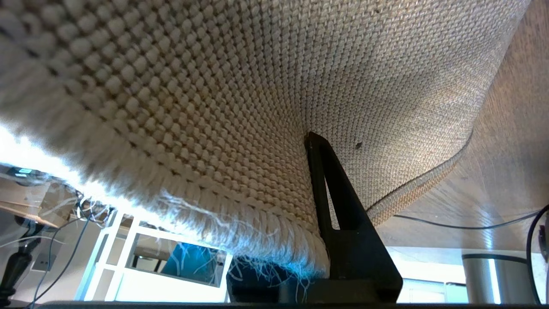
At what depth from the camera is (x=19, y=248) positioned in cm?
130.5

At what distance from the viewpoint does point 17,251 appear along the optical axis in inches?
51.12

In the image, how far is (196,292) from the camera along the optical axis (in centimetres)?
105.0
